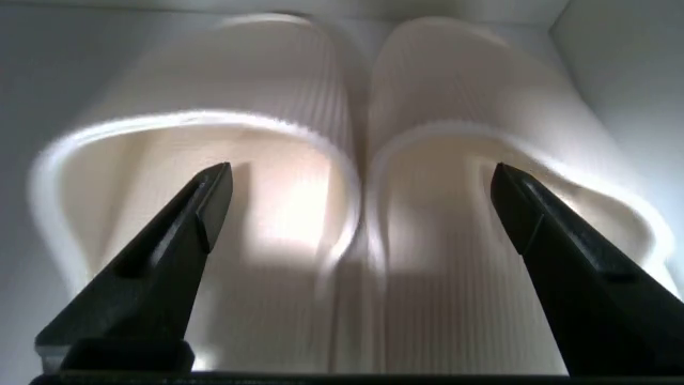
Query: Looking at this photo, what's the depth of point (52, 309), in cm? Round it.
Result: 12 cm
